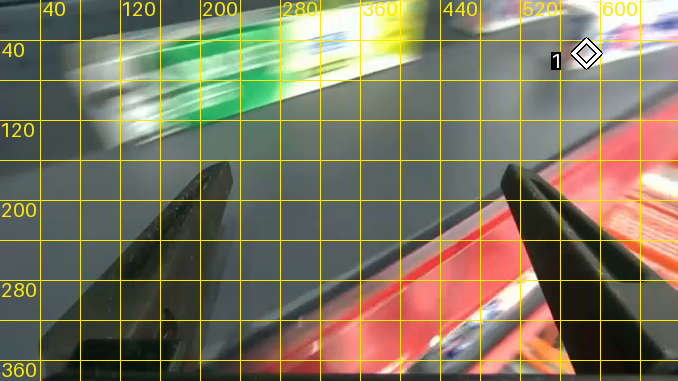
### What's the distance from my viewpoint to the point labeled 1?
Roughly 31.2 cm.

